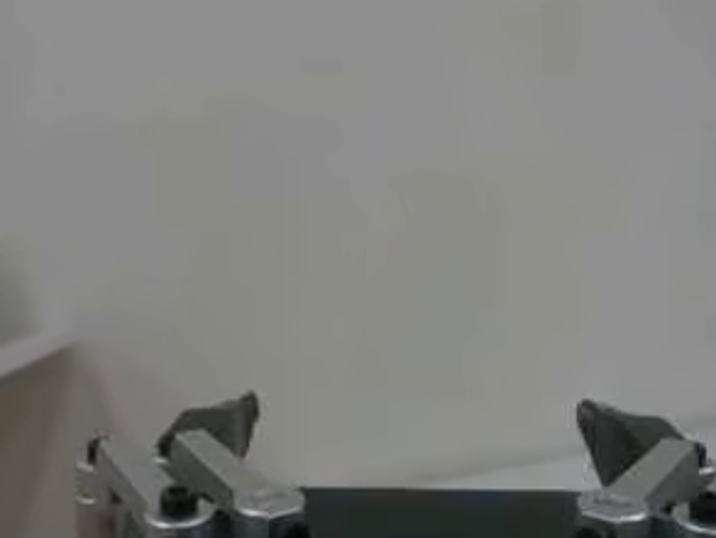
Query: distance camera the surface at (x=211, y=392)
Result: Its depth is about 72.8 cm.
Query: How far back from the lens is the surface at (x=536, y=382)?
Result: Approximately 66.8 cm.
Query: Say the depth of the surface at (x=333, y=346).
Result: Its depth is about 69.8 cm.
